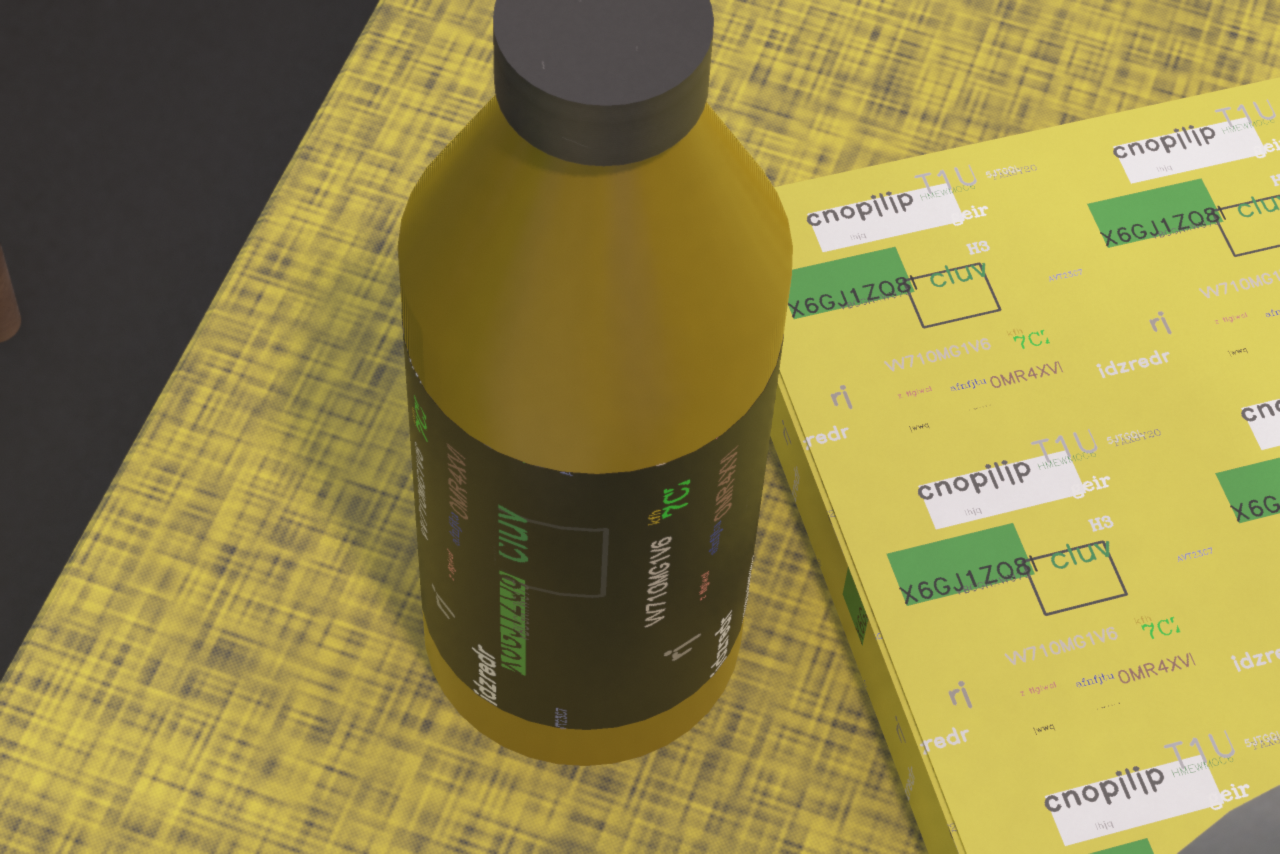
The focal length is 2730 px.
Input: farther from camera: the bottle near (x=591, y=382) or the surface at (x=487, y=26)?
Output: the surface at (x=487, y=26)
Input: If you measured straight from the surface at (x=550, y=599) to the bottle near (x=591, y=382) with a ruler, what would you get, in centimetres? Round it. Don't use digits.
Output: six centimetres
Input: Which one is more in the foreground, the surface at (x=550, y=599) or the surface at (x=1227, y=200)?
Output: the surface at (x=550, y=599)
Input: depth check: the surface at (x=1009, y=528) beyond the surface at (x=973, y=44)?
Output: no
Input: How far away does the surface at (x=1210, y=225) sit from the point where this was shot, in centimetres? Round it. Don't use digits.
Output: fifty-four centimetres
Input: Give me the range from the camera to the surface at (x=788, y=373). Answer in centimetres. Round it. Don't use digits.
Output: fifty-two centimetres
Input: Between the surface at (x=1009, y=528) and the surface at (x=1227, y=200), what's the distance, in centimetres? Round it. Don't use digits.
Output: nine centimetres
